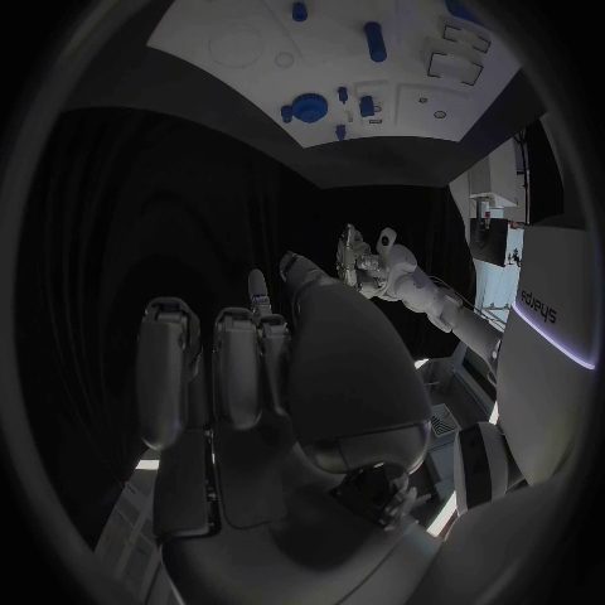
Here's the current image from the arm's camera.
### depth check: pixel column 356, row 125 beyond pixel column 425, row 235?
No

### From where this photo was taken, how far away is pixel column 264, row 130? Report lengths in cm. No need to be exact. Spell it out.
Thirty centimetres

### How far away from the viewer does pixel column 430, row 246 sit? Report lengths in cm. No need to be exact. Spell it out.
One hundred centimetres

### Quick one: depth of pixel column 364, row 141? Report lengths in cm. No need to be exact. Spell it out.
Thirty-three centimetres

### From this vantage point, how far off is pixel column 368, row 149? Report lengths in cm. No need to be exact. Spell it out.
Thirty-seven centimetres

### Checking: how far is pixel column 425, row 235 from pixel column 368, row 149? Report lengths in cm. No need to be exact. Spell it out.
Ninety-four centimetres

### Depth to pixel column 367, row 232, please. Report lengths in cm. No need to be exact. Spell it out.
Ninety-nine centimetres

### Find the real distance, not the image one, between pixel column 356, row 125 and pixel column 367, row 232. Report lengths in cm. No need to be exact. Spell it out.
Seventy-nine centimetres

